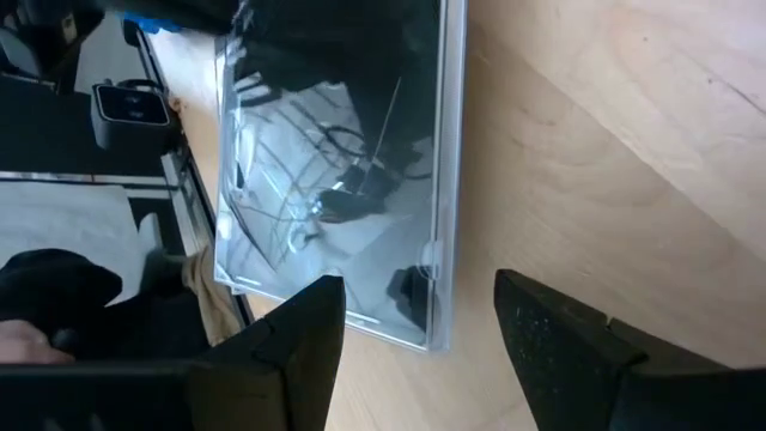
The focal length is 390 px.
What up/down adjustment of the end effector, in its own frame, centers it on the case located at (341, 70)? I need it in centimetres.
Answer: up 5.6 cm
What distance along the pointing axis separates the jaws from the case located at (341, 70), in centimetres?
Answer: approximately 5.1 cm
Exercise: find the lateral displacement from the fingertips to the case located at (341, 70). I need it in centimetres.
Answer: left 2.6 cm
